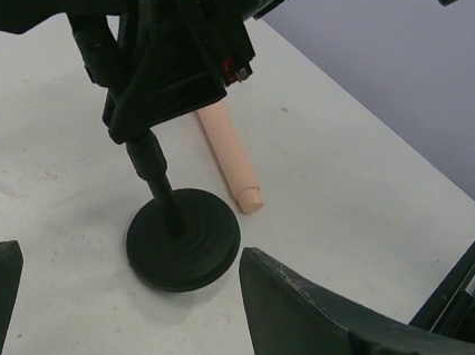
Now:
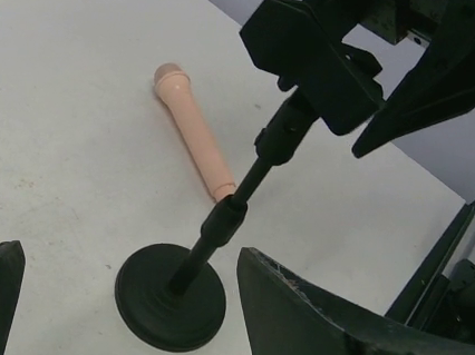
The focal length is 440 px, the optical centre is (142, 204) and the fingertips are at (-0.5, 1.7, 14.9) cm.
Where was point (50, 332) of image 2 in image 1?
[69, 325]
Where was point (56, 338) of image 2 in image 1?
[75, 332]
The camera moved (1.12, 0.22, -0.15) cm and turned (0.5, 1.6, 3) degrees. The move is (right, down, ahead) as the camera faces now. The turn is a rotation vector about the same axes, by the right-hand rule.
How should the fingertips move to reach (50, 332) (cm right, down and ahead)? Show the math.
Match in image 1: (69, 325)
Lens distortion: small
With the camera's turn undone = (69, 325) rotated by (-0.5, -1.6, -3) degrees = (63, 334)
Parallax in x = 63 − 50 = 13 px
Pixels from centre = 63 − 142 = -79 px
Depth = (focal length × move right − pixels from centre × move ahead) / parallax = (440 × 1.12 − (-79) × (-0.15)) / 13 = (492.8 − 11.85) / 13 = 480.95 / 13 = 37.0 cm
Right of the camera = (x − centre x) × depth / focal length = (50 − 142) × 37.0 / 440 = -7.7 cm
Down from the camera = (y − centre y) × depth / focal length = (332 − 204) × 37.0 / 440 = 10.8 cm
Offset = (right, down, depth) − fingertips = (-7.7, 10.8, 37.0) − (-0.5, 1.7, 14.9) = (-7.2, 9.1, 22.1) cm
Between the fingers? no
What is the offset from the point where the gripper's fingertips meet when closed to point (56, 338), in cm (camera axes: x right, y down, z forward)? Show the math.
Match in image 1: (75, 332)
Lens distortion: small, but the parallax is too slight for a reliable depth
Estimated depth ≈ 36.9 cm
Right of the camera ≈ -7.3 cm
Down from the camera ≈ 11.4 cm
Offset = (right, down, depth) − fingertips = (-7.3, 11.4, 36.9) − (-0.5, 1.7, 14.9) = (-6.8, 9.7, 22.0) cm
Between the fingers? no
